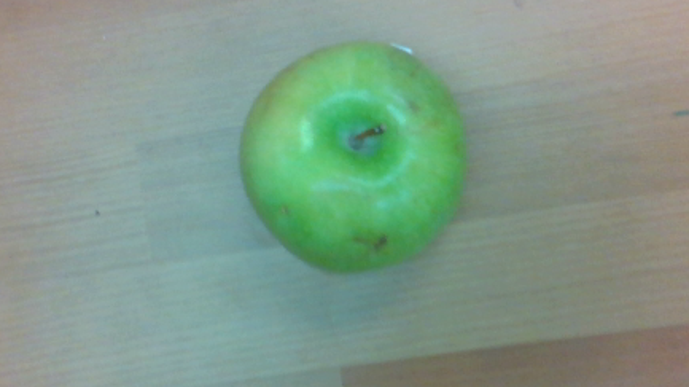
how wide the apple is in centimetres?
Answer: 6.4 centimetres.
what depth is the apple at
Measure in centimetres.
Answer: 26.7 centimetres.
